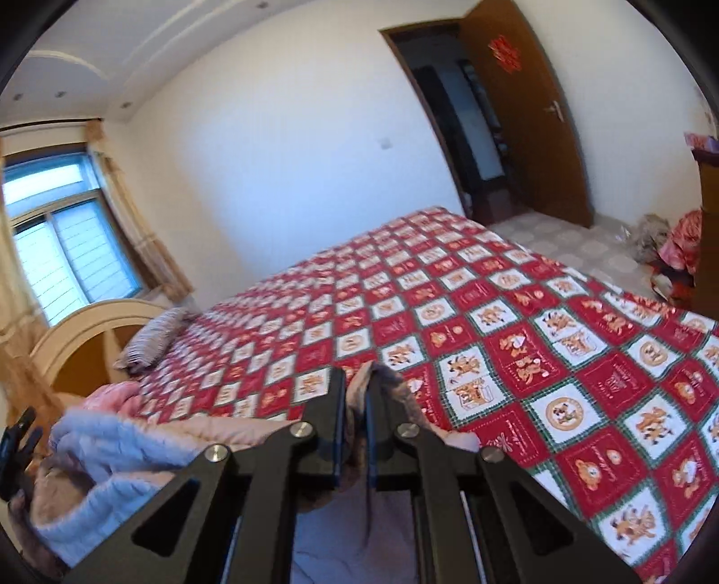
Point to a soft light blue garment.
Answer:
(113,454)

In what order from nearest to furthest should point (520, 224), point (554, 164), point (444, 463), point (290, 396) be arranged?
point (444, 463) < point (290, 396) < point (554, 164) < point (520, 224)

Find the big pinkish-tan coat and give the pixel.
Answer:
(251, 431)

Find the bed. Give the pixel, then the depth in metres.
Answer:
(494, 314), 0.478 metres

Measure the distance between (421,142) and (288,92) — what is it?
3.864 ft

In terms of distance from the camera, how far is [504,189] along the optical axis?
3.26 m

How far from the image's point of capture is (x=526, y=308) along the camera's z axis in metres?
0.44

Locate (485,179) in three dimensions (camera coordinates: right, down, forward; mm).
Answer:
(2004, -1898, 3447)

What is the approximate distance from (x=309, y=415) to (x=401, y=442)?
32mm

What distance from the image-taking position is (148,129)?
158.3cm

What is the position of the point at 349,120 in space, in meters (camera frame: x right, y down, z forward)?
(-0.011, -1.495, 1.846)

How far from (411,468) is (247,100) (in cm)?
251.7

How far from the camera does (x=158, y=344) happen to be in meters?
1.26

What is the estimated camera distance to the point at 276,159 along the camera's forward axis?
193.6 cm

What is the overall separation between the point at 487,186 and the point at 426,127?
208.5cm

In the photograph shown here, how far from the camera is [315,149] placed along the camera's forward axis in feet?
6.36

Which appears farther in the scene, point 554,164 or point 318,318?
point 554,164

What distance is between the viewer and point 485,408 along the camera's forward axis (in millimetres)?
330

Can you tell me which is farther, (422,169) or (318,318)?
(422,169)

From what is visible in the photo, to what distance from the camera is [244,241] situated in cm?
219.3
